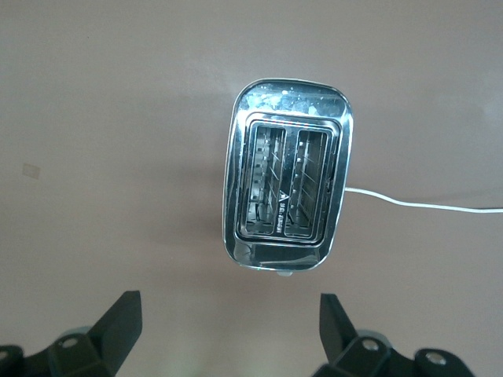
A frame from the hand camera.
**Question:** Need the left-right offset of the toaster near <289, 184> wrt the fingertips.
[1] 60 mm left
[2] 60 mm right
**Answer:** [2] 60 mm right

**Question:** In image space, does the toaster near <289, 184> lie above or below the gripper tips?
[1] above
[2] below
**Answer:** [1] above

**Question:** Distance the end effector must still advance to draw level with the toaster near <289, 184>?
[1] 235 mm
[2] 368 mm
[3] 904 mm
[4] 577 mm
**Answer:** [1] 235 mm

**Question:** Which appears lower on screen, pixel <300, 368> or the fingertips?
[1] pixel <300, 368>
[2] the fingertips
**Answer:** [1] pixel <300, 368>

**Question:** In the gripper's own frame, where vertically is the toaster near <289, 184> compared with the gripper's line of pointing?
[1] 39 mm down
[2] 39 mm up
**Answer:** [2] 39 mm up

